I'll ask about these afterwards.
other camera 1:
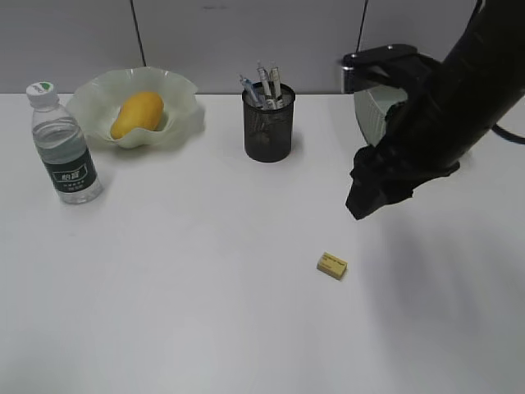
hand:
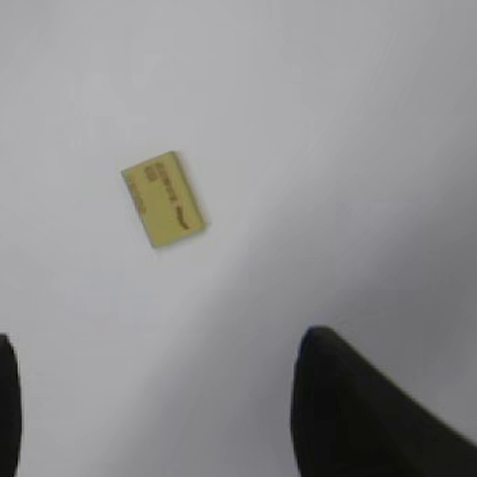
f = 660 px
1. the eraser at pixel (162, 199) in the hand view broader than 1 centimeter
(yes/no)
Yes.
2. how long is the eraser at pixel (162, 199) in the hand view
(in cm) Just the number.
3.1
